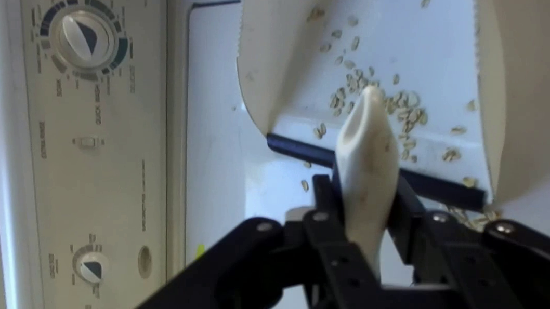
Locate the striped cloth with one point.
No striped cloth in view
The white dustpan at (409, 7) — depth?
0.262 m
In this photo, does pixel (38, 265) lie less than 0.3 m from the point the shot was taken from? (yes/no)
No
